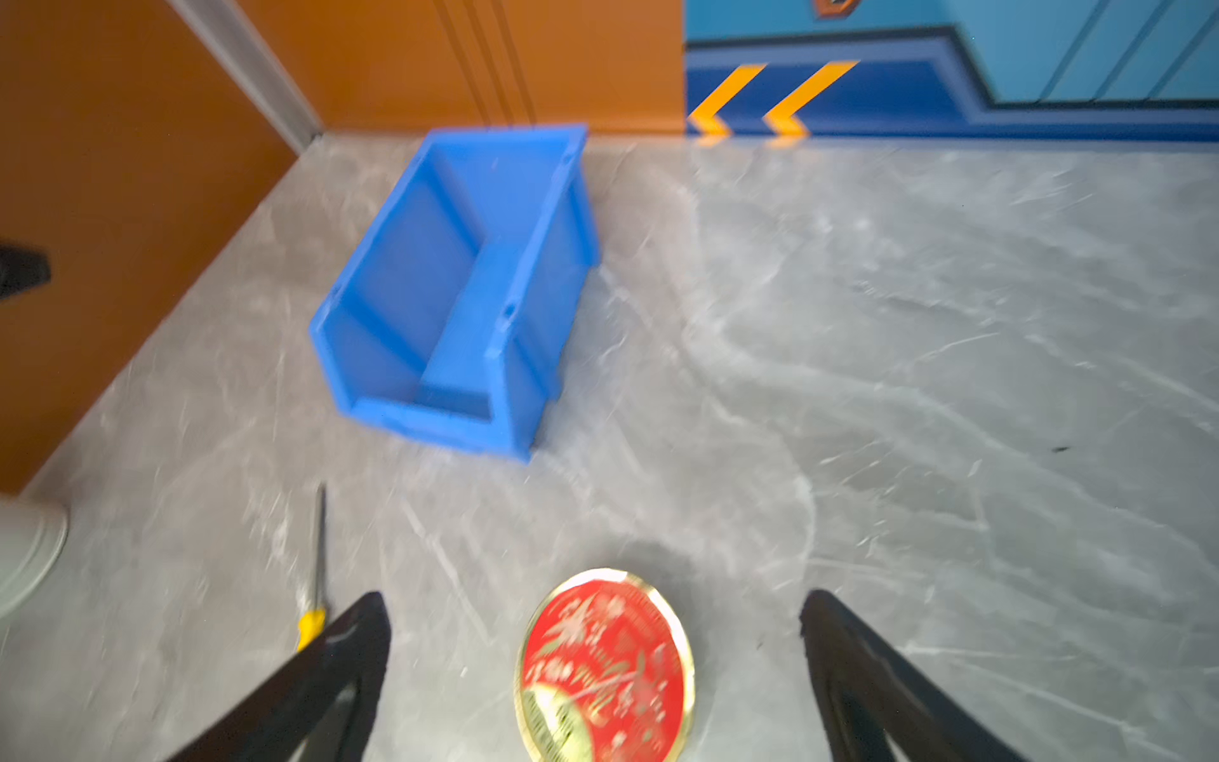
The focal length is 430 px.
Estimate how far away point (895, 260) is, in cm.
35.9
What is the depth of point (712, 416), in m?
0.329
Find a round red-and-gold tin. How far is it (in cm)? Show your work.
Pixel: (603, 696)
Edge pixels: (517, 665), (692, 665)
Size in the image = 692 - 517 = 175 px
Real size ≈ 9.8 cm
Depth = focal length * real size / size in the image = 430 * 9.8 / 175 = 24.1 cm
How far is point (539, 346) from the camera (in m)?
0.316
